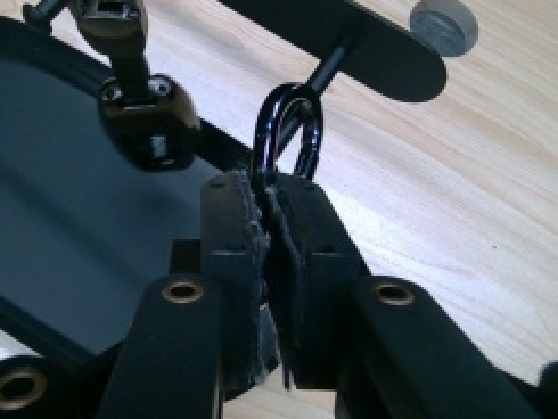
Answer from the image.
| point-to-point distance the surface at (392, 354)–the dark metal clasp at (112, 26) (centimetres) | 12 |
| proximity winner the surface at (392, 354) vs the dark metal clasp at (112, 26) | surface at (392, 354) |
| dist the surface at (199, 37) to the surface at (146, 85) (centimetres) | 16 |
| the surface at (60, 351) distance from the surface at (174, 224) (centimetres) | 10 |
